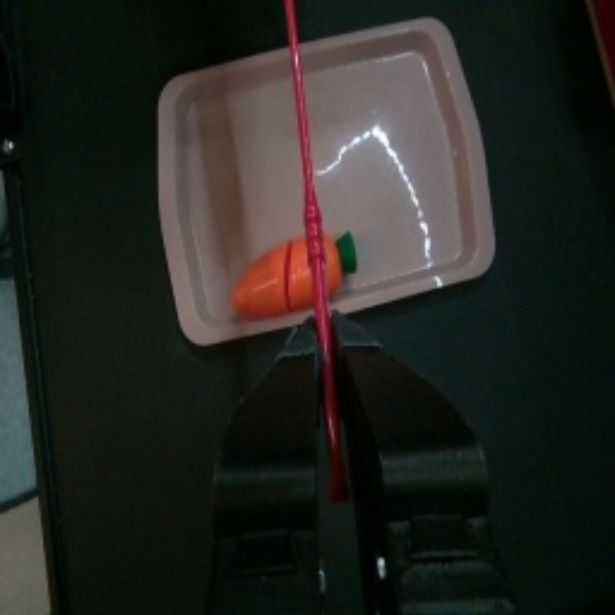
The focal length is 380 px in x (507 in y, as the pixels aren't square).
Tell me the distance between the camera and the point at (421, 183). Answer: 10.3 in
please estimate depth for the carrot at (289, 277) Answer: 8.8 in
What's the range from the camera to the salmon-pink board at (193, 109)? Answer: 10.5 in
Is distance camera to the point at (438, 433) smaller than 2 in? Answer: no
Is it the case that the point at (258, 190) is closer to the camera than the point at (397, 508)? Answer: no
